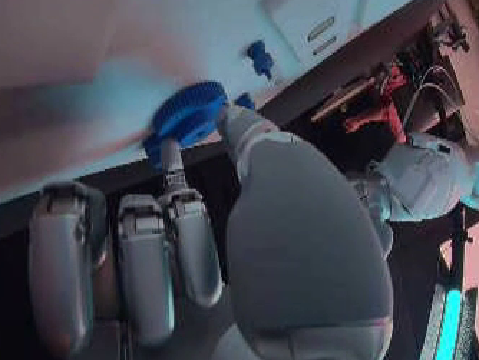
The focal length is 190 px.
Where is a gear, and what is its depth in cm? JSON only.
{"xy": [187, 109], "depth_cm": 12.5}
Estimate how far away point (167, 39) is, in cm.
7.5
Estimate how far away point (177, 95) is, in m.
0.123
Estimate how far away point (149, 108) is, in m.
0.120
